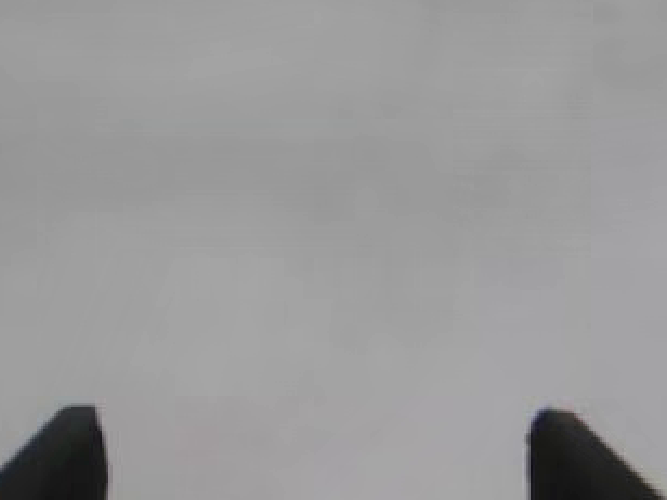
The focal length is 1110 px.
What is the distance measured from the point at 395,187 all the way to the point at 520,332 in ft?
0.219

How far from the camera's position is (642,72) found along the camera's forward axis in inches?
15.89

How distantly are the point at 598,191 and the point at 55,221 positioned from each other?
19.1 centimetres

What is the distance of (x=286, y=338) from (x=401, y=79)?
0.106m

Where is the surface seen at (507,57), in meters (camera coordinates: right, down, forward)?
(0.064, -0.071, 0.407)

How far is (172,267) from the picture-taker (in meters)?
0.384

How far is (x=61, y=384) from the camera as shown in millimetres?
371

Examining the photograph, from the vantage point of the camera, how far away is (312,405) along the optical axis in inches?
14.40

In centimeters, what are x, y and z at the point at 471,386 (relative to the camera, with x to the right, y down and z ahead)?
(4.5, 4.5, 36.6)

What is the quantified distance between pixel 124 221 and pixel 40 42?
8.3 centimetres

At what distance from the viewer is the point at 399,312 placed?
1.232 ft

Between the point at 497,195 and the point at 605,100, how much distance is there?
5.5cm

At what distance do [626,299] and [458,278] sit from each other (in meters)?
0.056

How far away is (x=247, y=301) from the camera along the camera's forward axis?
37.9 centimetres

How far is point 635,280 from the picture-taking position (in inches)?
14.84

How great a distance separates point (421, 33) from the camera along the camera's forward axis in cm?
41.2

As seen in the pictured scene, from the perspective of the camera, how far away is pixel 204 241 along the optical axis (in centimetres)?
38.7

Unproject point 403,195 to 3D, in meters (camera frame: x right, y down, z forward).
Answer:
(0.025, -0.019, 0.390)
